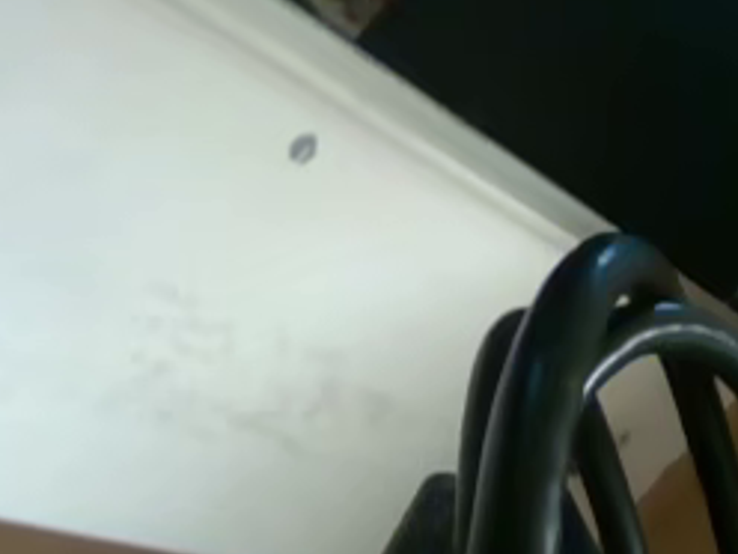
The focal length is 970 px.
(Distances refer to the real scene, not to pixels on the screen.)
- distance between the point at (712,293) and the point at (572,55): 34.5 cm
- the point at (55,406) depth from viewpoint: 66.2 cm
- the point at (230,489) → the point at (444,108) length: 32.9 cm
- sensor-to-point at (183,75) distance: 54.8 cm
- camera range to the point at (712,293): 91.3 cm
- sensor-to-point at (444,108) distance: 67.7 cm
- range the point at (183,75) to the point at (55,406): 24.3 cm
